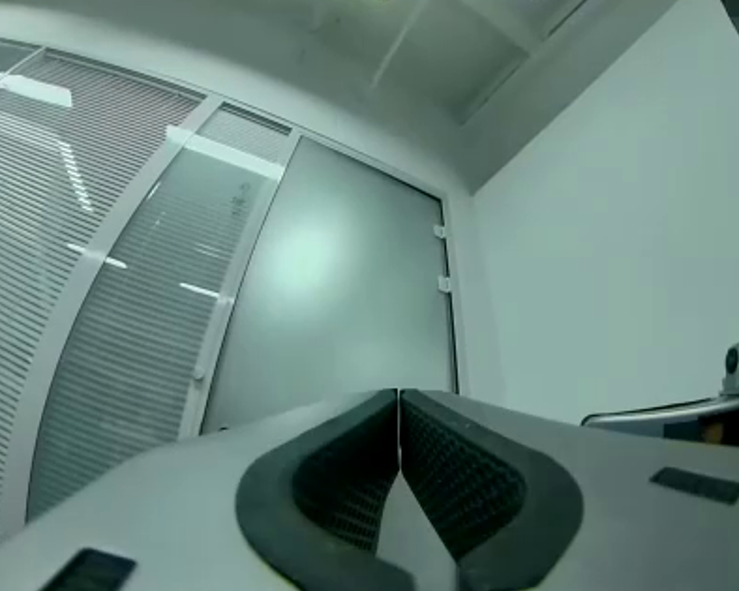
From the lens, point (301, 239) is about 1.05 m away.
Of point (511, 201) and point (434, 29), the more remote from the camera is point (434, 29).
Looking through the camera, point (619, 295) is about 0.78 m away.
